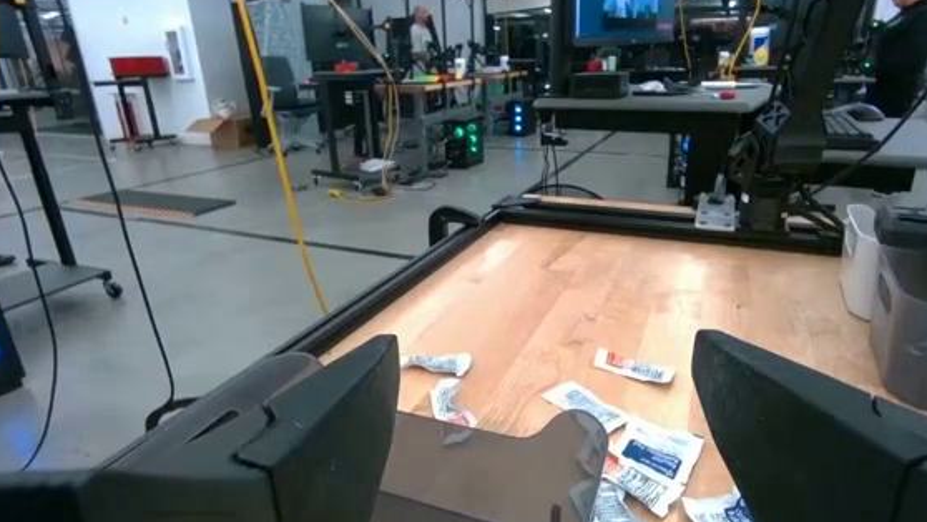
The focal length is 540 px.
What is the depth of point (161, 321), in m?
2.37
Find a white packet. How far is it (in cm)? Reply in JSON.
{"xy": [645, 373], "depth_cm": 42.4}
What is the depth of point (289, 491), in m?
0.06
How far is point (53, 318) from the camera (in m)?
2.43
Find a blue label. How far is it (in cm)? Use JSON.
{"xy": [657, 459], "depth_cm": 33.2}
